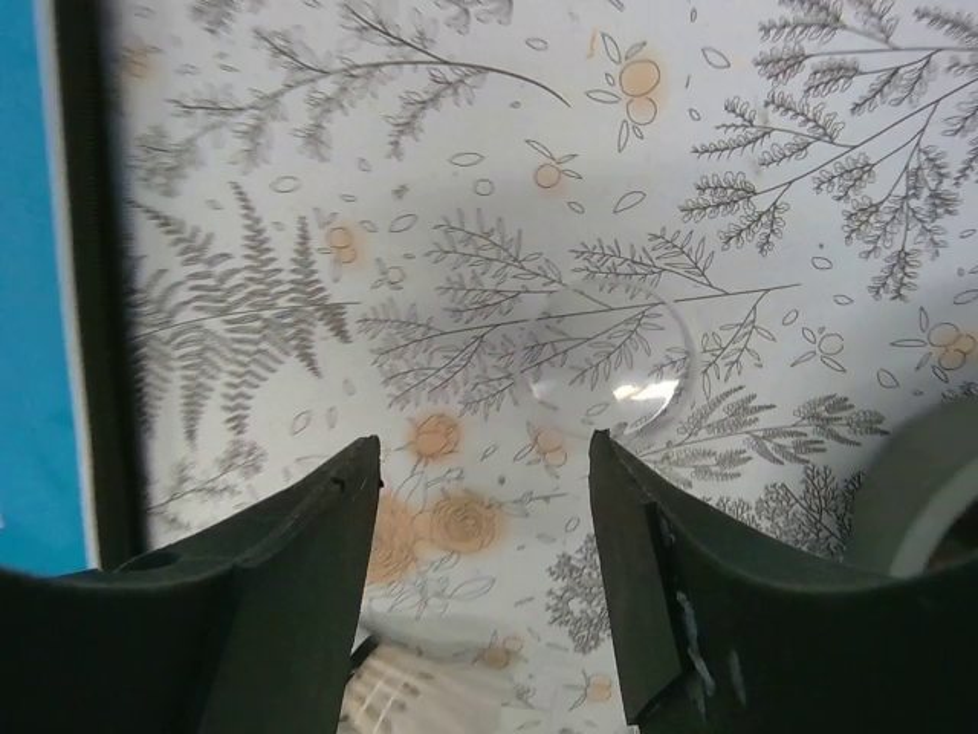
Query: If a pan meant to centre the blue cover located at (42,508) went the right way but far too far, which edge of the view would the blue cover located at (42,508) drift toward, left or right?
a: left
b: right
Result: b
Query: To set a cup down as far from the blue cover located at (42,508) as possible, which side of the image should it go on, right or left?
a: left
b: right
Result: b
